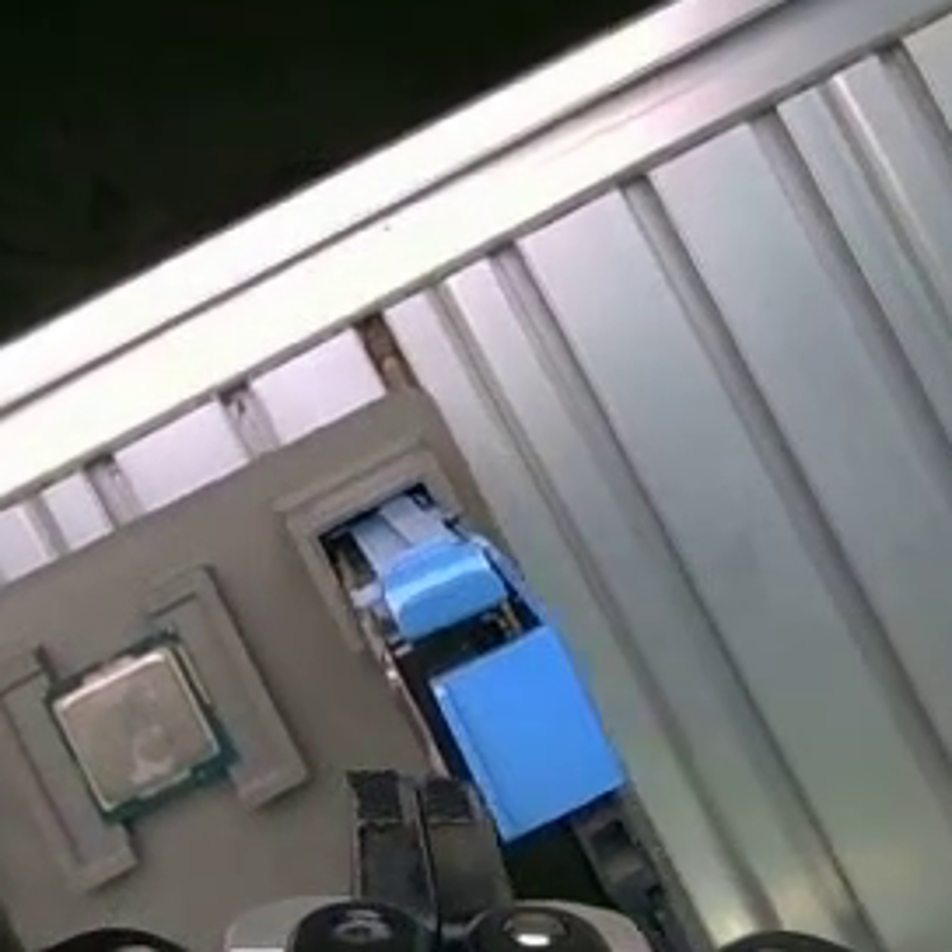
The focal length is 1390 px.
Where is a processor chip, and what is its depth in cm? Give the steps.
Location: (138, 726)
Edge pixels: (106, 665), (170, 793)
Size in the image = √((170 - 106)² + (793 - 665)²) = 143 px
Physical size ≈ 3.6 cm
Distance = focal length × physical size / size in the image = 1390 × 3.6 / 143 = 35.0 cm
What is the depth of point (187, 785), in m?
0.344
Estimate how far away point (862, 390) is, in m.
0.370
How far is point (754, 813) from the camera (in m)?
0.366
